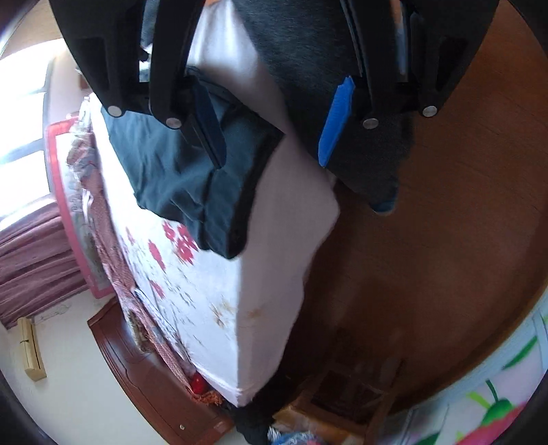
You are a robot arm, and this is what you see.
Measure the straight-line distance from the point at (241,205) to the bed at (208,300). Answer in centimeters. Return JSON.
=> {"answer_cm": 27.3}
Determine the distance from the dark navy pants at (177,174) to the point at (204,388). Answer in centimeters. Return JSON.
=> {"answer_cm": 129.7}
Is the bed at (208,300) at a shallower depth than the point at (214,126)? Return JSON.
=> {"answer": false}
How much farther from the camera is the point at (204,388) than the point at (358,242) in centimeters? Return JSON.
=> {"answer_cm": 18.3}
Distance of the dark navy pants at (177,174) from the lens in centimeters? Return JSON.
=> {"answer_cm": 22.3}
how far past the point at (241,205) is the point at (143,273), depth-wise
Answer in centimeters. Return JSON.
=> {"answer_cm": 54.2}
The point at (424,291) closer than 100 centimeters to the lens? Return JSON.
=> {"answer": true}
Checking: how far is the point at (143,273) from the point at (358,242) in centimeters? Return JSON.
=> {"answer_cm": 84.1}
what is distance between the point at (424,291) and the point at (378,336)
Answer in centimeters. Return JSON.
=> {"answer_cm": 32.7}
